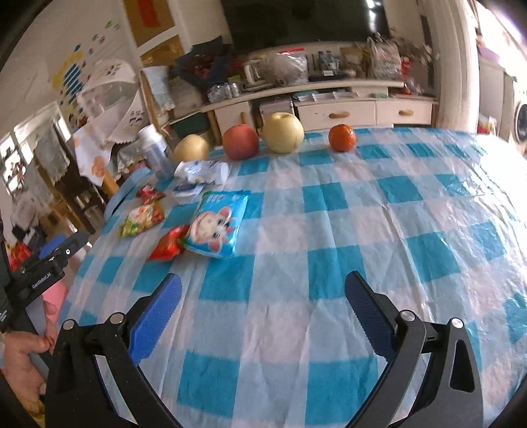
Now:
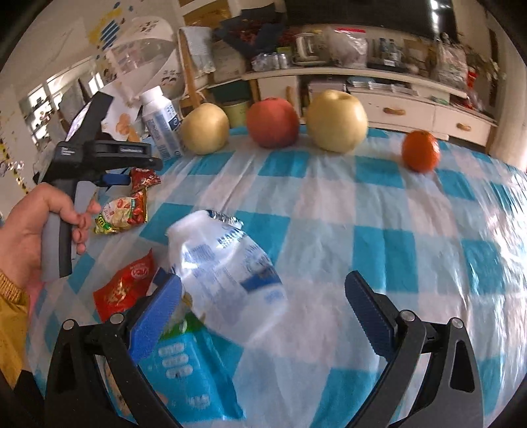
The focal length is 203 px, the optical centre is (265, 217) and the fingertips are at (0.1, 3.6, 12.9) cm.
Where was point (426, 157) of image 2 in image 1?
[345, 141]
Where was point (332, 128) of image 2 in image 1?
[280, 138]
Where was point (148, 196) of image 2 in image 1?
[160, 204]
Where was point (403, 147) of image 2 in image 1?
[329, 138]
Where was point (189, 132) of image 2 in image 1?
[182, 156]
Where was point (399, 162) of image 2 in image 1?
[328, 148]
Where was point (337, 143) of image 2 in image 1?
[284, 147]
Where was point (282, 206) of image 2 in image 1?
[257, 188]
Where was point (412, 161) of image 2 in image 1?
[336, 145]
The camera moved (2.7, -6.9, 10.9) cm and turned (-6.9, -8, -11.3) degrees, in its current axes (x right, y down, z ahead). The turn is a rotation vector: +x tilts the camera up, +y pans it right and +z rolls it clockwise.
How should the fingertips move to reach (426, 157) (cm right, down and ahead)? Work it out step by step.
Match in image 1: (345, 141)
Lens distortion: too large to triangulate
Depth ≈ 16.6 cm
Right of the camera ≈ 18.1 cm
Down from the camera ≈ -6.7 cm
Offset = (right, down, depth) - fingertips = (18.1, -6.7, 16.6) - (0.1, 3.6, 12.9) = (18.0, -10.3, 3.7) cm
Is that point where the fingertips would close? no
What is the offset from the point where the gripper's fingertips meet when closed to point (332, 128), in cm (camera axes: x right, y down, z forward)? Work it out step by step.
Match in image 1: (280, 138)
Lens distortion: too large to triangulate
Depth ≈ 20.8 cm
Right of the camera ≈ 7.8 cm
Down from the camera ≈ -10.3 cm
Offset = (right, down, depth) - fingertips = (7.8, -10.3, 20.8) - (0.1, 3.6, 12.9) = (7.7, -13.9, 7.9) cm
Is that point where the fingertips would close? no
